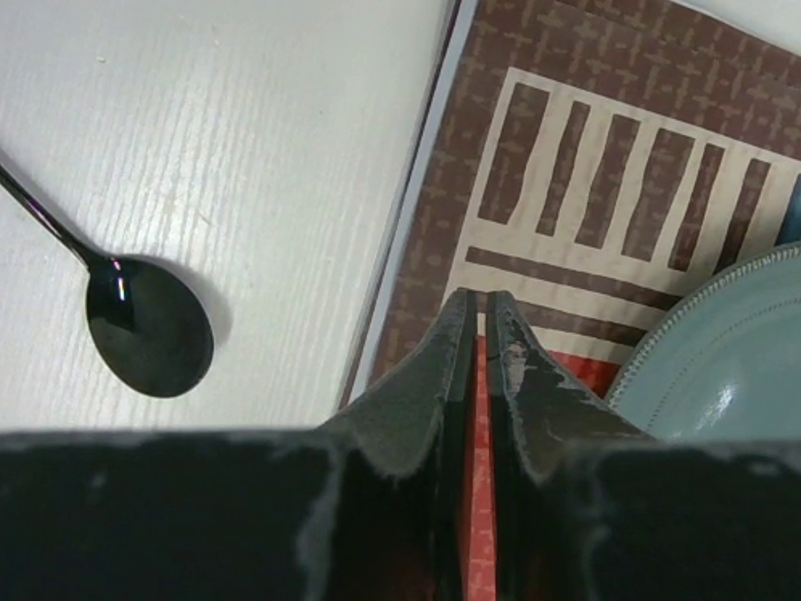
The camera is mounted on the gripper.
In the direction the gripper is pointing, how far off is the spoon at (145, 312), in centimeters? About 5.0 centimeters
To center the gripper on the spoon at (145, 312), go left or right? Left
